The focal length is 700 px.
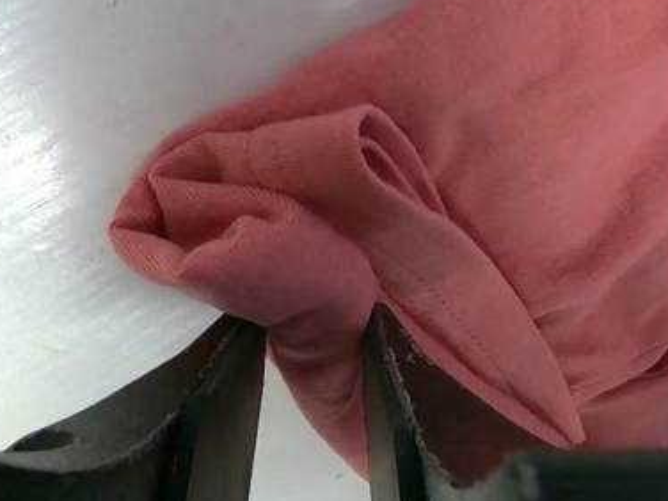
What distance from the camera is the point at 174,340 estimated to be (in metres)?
0.16

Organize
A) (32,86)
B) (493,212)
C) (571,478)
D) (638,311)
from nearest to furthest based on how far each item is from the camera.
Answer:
(571,478), (32,86), (493,212), (638,311)

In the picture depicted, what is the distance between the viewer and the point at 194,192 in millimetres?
126

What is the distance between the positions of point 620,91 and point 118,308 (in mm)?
112

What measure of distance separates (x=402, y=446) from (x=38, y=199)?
0.09m

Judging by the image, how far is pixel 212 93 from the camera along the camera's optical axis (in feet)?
0.41

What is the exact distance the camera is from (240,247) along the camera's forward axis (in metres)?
0.12

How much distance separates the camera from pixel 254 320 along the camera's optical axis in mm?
129

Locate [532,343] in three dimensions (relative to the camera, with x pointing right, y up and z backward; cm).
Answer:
(4.8, -2.3, -16.9)

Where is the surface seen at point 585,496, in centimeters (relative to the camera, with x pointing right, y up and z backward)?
(1.2, -1.1, -3.2)

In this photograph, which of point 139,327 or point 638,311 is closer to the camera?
point 139,327

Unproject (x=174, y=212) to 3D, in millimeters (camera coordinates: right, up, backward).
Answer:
(-29, 7, -127)

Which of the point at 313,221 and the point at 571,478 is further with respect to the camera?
the point at 313,221

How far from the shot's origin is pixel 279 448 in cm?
18.9

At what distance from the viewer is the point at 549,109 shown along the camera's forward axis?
0.438 ft

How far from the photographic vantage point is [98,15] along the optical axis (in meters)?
0.11

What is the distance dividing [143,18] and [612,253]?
4.46 inches

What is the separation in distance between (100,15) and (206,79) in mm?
20

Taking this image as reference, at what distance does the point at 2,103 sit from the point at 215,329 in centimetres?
5.2

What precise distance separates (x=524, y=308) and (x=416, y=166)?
0.05m

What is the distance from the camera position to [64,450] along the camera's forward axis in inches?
2.68

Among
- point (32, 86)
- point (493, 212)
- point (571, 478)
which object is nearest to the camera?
point (571, 478)
